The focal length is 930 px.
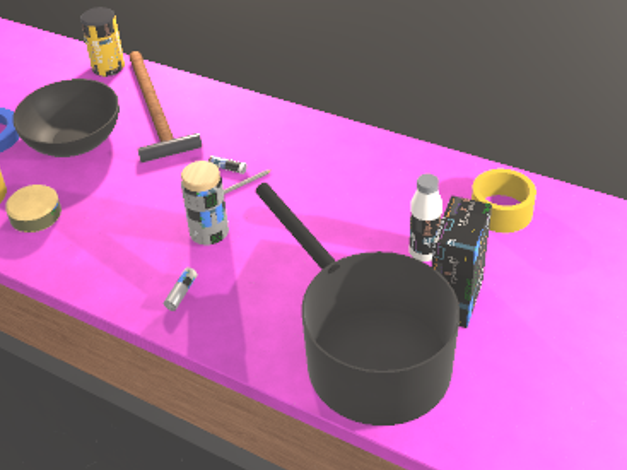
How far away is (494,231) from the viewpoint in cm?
145.3

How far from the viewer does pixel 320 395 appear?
1242 mm

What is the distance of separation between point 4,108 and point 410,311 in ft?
2.842

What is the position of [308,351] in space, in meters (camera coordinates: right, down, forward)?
(-0.007, 0.149, 1.212)

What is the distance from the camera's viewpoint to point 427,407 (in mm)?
1219

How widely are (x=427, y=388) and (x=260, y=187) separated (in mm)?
368

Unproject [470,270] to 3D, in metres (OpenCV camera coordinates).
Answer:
(0.205, 0.046, 1.241)

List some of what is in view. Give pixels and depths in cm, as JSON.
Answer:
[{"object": "hammer", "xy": [159, 120], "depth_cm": 164.4}, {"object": "box", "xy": [463, 250], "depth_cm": 121.9}]

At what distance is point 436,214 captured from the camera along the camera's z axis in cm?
135.1

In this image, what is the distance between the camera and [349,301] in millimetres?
1326

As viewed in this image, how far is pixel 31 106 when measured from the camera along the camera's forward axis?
5.422 feet

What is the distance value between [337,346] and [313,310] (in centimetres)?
7.0

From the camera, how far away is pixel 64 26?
2.332 metres

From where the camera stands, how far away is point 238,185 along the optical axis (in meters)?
1.542

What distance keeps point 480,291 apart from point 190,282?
16.67 inches
